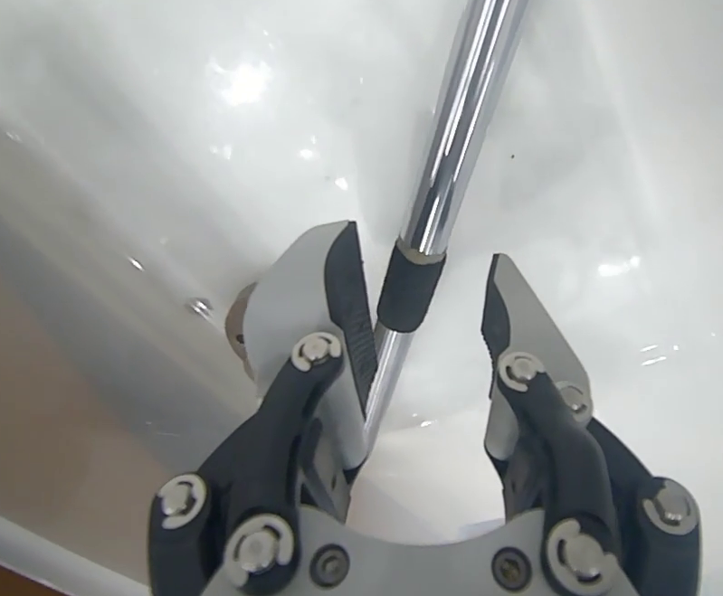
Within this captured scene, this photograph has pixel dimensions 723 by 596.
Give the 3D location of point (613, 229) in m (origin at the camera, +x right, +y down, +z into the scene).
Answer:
(0.098, -0.026, 0.159)

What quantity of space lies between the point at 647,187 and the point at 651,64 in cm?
4.3

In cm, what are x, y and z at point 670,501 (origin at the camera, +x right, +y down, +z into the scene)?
(5.2, 3.5, 7.0)

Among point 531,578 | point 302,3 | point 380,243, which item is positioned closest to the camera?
point 531,578

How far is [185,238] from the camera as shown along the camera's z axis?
0.184 meters

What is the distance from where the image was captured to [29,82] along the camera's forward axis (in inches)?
5.90

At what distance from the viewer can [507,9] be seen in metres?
0.106

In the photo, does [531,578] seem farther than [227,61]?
No

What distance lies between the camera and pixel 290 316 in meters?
0.104

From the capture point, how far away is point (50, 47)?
0.142 metres

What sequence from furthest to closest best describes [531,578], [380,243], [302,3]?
[380,243]
[302,3]
[531,578]

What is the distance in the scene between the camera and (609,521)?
0.214 ft

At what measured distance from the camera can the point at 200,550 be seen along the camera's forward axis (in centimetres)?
7.1

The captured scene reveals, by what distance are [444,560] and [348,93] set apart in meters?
0.134

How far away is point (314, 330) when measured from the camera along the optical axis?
10.2 cm

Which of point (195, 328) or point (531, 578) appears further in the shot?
point (195, 328)

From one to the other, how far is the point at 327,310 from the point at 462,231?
8.6 centimetres

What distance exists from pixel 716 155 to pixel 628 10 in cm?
6.1

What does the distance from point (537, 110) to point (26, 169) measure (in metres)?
0.187

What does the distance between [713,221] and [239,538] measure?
185 mm

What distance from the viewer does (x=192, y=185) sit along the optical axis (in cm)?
16.9

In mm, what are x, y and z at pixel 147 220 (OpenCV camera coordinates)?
(-88, -32, 182)

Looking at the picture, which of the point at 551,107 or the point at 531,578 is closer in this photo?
the point at 531,578
